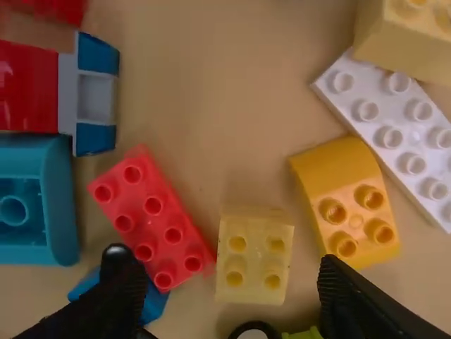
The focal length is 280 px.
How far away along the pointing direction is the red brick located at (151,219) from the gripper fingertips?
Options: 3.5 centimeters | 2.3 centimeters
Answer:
3.5 centimeters
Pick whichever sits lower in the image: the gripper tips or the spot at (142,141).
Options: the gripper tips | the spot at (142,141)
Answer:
the gripper tips
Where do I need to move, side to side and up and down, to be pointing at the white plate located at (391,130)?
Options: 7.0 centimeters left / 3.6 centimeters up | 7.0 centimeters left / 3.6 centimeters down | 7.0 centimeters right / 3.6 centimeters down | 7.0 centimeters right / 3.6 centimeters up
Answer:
7.0 centimeters right / 3.6 centimeters up
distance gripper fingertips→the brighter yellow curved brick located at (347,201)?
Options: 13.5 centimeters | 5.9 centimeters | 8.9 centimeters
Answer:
5.9 centimeters
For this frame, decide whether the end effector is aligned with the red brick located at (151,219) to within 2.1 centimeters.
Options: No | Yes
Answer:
No
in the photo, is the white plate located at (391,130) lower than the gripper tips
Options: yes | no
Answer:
no
